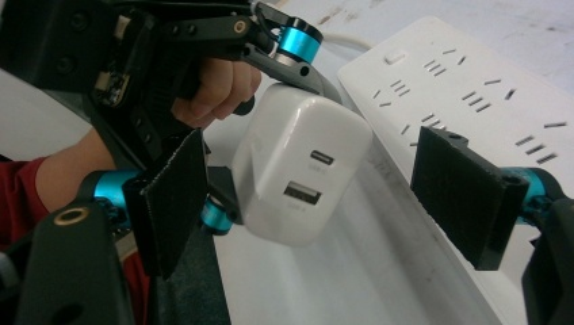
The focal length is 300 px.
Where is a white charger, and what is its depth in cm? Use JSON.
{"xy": [305, 141], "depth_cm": 10.9}
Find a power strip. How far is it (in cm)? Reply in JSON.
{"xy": [431, 80], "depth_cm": 19.0}
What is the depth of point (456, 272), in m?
0.15
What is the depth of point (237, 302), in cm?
20.2
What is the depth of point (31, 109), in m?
1.49
